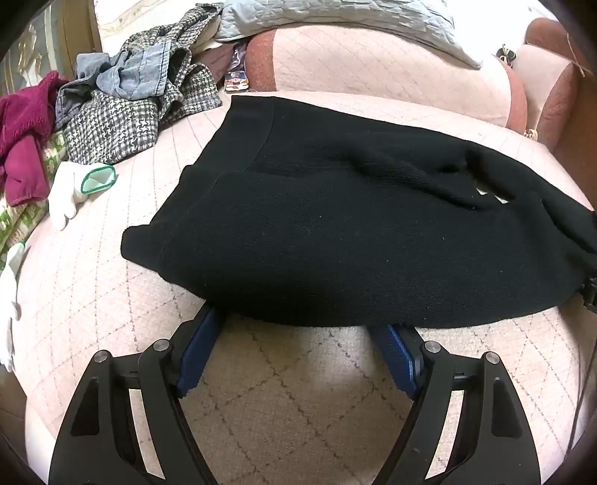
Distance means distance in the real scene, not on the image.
<question>From point [370, 305], how far is point [177, 310]? Tell me briefly.</question>
<answer>It comes to 10.0 cm.</answer>
<question>I wonder if point [370, 305] is further away from the camera than point [118, 186].</question>
<answer>No</answer>
<question>I'd like the distance from the camera to point [306, 331]. Tell me briefly.</question>
<answer>Around 10.3 cm.</answer>
<question>What is the depth value of point [192, 378]? Tell me briefly.</question>
<answer>Roughly 6.7 cm.</answer>
